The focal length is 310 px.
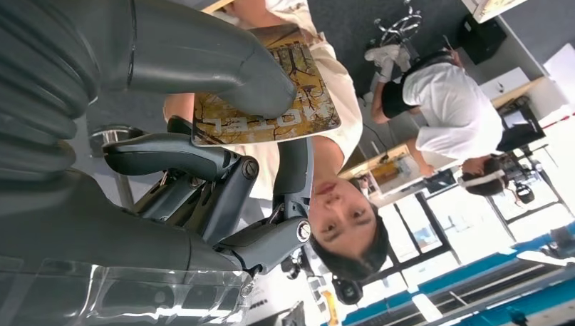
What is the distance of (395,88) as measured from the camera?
7.262ft

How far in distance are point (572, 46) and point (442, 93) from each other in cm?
345.2

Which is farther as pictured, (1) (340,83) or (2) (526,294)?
(2) (526,294)

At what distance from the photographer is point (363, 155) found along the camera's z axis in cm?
265.5

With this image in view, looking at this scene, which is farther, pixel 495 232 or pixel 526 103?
pixel 495 232

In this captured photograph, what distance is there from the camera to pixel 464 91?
1.829m

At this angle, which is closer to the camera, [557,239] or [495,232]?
[557,239]

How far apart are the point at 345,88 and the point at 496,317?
169.22 inches

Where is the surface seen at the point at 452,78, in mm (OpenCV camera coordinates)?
(1010, -515, 1888)

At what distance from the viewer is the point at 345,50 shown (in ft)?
7.506

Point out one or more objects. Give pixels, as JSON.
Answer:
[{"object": "room key", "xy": [313, 105]}]

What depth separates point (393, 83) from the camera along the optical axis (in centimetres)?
222.8

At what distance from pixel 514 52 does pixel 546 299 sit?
301.7cm

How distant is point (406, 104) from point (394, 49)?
16.67 inches

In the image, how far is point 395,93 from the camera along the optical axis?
2.194 meters

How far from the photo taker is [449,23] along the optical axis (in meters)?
2.533

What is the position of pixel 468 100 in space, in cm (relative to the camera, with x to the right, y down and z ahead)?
(106.3, -36.8, 180.5)

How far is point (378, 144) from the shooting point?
2.621 meters
